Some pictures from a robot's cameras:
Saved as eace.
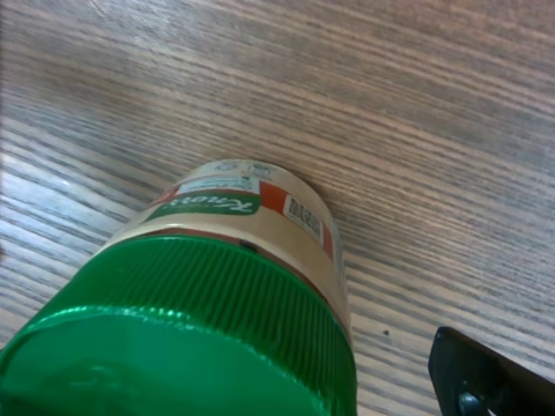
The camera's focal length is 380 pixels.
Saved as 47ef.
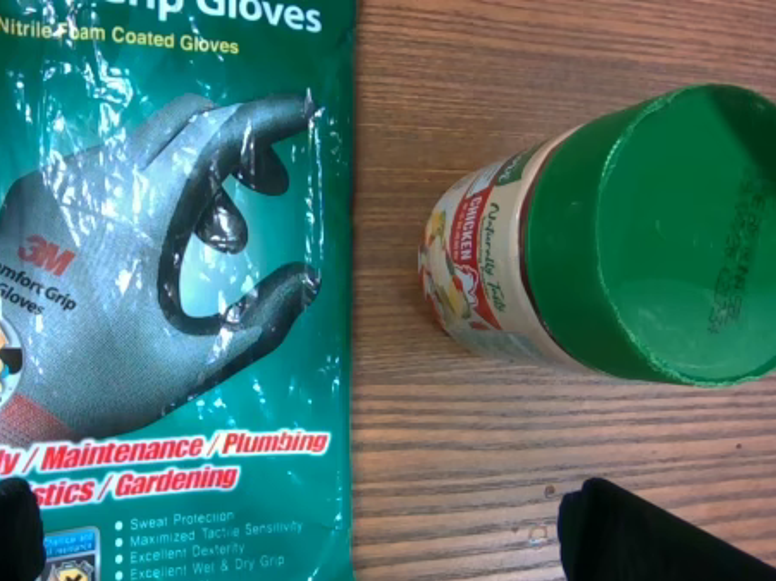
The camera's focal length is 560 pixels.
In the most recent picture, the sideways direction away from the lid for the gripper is left.
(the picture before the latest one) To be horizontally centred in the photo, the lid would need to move right.
